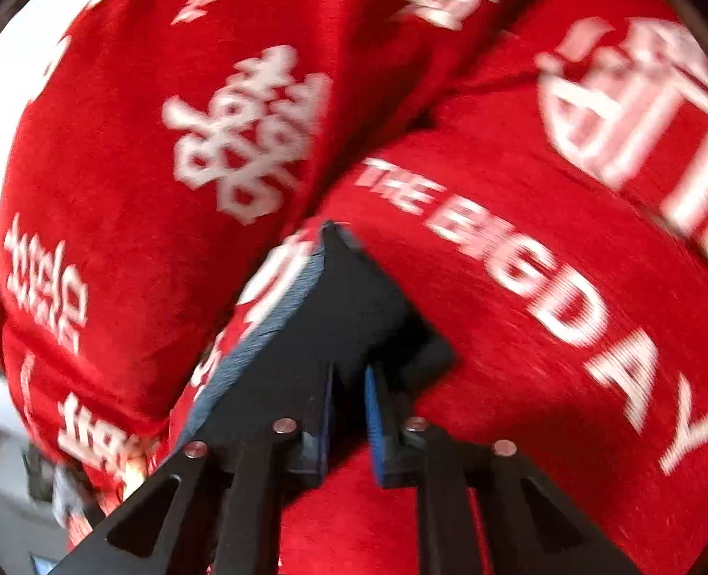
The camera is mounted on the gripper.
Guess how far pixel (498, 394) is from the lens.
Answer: 11.9 cm.
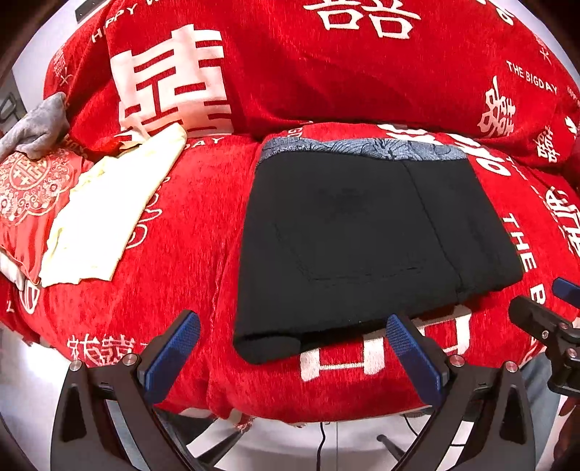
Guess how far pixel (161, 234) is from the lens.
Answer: 28.4 cm.
